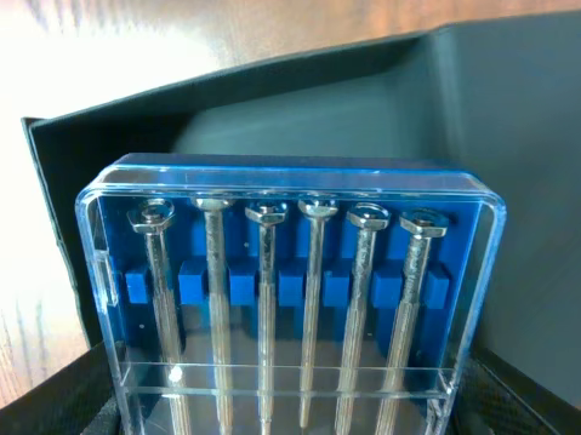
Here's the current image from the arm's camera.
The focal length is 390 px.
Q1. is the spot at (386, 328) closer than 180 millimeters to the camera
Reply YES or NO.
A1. YES

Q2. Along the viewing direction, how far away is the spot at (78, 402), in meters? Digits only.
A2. 0.064

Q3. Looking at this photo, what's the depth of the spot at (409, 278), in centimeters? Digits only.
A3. 7.0

